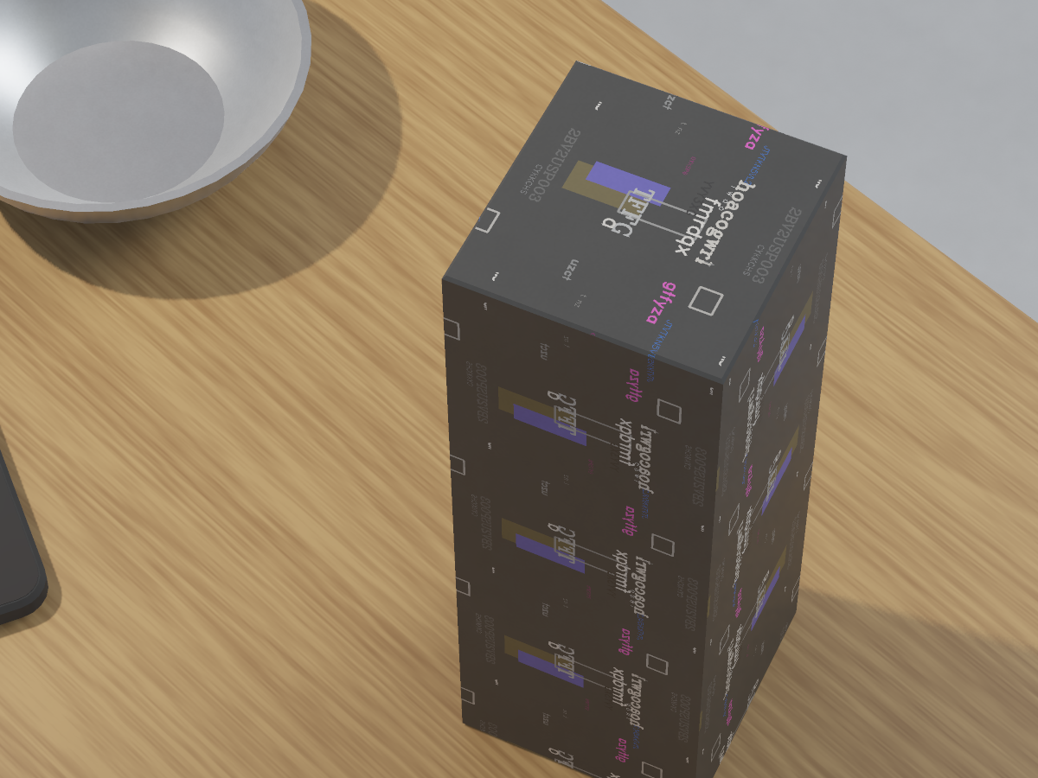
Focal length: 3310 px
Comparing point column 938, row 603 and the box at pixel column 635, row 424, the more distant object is point column 938, row 603.
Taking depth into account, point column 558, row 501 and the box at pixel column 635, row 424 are 4.9 centimeters apart.
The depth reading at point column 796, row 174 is 76.5 centimeters.
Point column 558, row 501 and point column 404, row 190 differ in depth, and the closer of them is point column 558, row 501.
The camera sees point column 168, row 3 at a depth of 105.4 centimeters.
